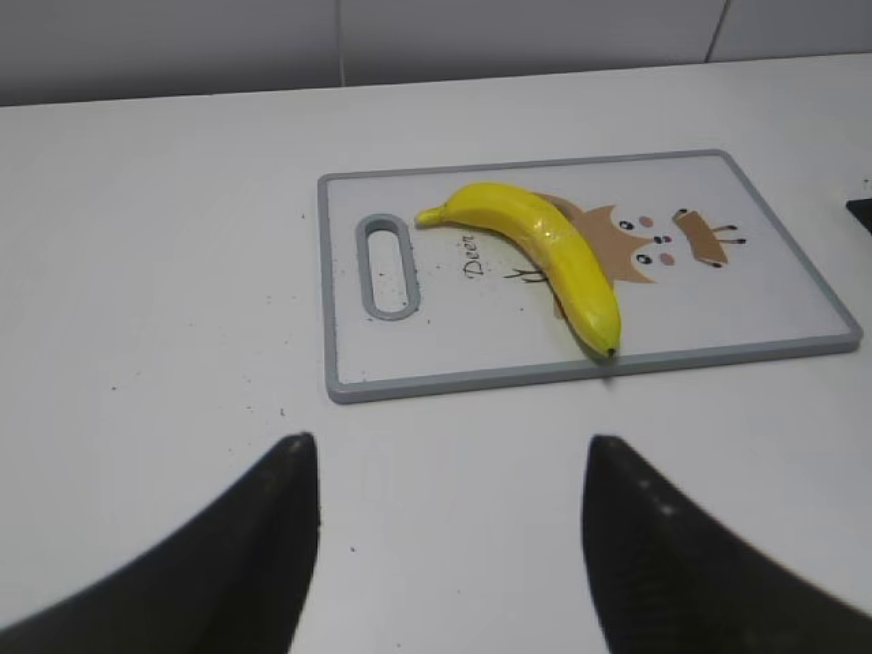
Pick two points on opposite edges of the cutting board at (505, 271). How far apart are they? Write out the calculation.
Real span ≈ 35.2 cm
Edges: (324, 290), (793, 242)
Span in pixels = √((793 - 324)² + (290 - 242)²) = 471 px
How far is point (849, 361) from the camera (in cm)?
44.4
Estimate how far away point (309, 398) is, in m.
0.405
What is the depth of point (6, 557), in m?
0.335
